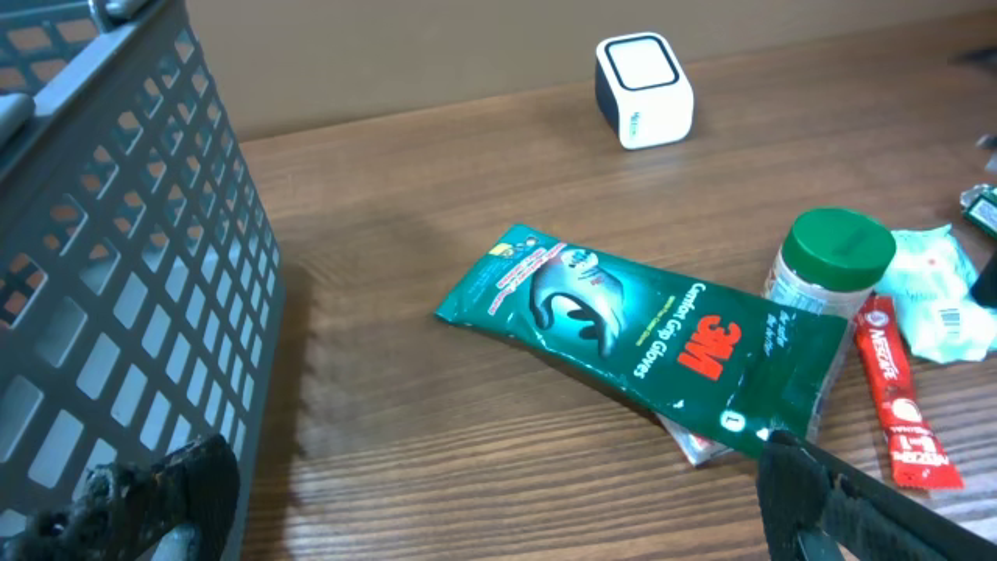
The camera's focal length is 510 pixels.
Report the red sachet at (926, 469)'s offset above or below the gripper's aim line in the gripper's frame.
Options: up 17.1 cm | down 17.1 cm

down 17.1 cm

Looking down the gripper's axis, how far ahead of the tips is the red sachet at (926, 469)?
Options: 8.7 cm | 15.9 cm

15.9 cm

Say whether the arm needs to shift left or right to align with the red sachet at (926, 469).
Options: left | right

right

